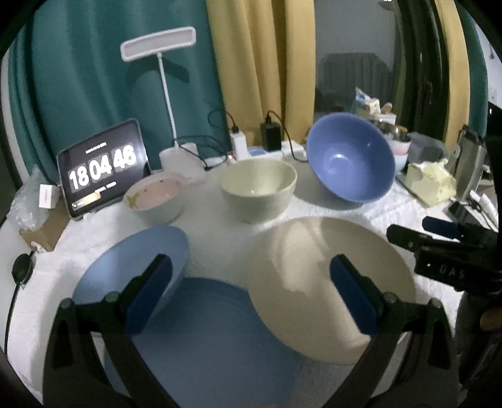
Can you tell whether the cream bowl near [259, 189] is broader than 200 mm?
No
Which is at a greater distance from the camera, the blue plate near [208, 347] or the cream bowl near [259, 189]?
cream bowl
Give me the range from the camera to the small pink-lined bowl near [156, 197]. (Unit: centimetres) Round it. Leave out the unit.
35
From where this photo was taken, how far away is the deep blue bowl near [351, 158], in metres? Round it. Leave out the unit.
0.34
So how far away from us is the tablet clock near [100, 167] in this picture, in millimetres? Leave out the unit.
349
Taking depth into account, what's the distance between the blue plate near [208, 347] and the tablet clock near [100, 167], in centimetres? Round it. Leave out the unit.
43
